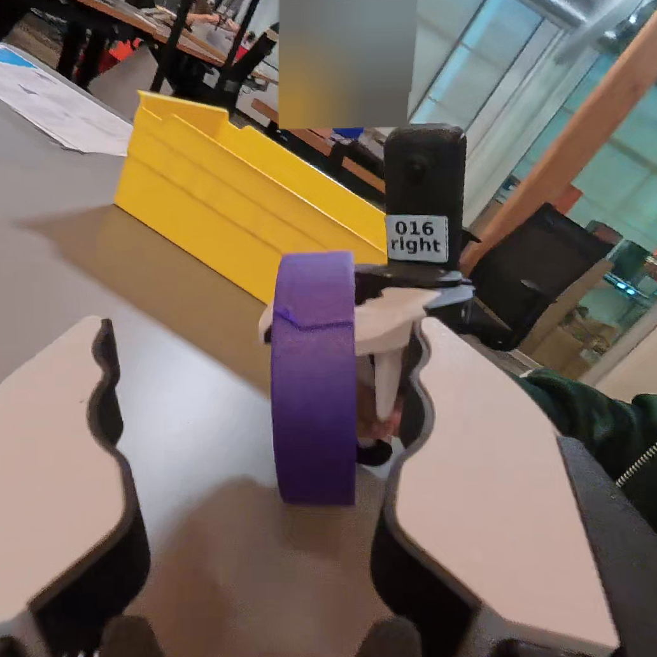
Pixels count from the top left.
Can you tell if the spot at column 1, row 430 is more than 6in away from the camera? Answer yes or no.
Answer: No
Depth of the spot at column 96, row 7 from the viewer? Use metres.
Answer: I'd estimate 2.349m.
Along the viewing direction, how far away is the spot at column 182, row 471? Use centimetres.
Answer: Somewhere near 24.7cm.
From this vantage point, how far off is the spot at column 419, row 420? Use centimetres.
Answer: I'd estimate 9.7cm.
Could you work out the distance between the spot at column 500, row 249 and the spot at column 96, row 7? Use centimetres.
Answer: Best guess: 226.4cm.
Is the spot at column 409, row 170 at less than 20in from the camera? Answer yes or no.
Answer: Yes
